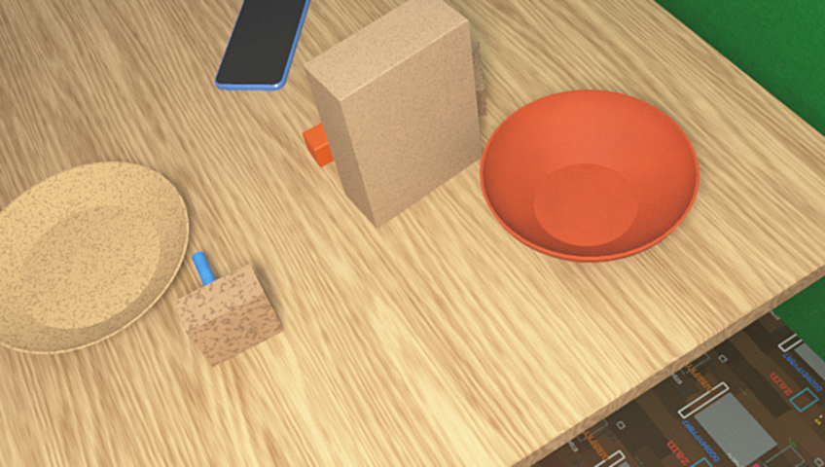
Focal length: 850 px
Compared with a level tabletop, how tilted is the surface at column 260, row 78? 0°.
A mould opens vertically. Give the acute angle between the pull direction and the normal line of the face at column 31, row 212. 33°.
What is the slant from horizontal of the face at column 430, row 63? 90°.
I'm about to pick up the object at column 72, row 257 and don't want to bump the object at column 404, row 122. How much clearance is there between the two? 14 cm.
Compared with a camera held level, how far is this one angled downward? 55°.
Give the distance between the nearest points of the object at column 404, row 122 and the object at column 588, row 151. 2 cm.
